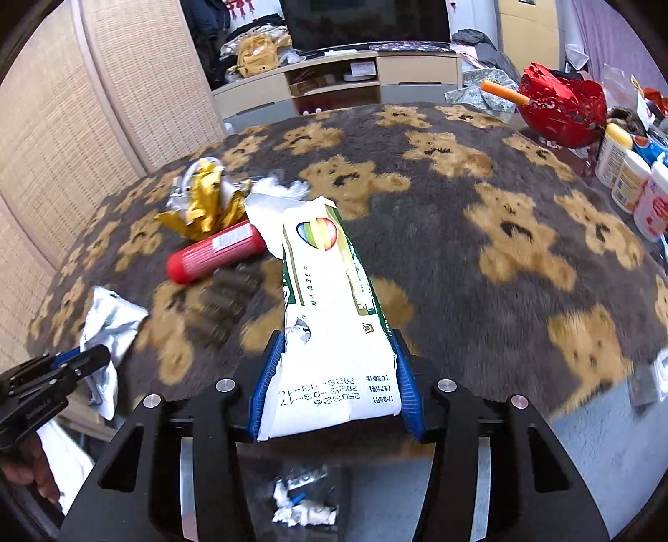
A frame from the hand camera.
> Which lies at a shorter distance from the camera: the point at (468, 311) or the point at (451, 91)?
the point at (468, 311)
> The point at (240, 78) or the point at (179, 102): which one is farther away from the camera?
the point at (240, 78)
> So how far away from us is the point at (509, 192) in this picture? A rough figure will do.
about 8 in
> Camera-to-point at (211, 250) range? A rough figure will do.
about 8 in
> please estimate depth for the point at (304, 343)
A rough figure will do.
about 4 in
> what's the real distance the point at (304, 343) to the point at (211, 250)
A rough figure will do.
about 6 in
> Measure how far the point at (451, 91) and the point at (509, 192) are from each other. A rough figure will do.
about 55 in
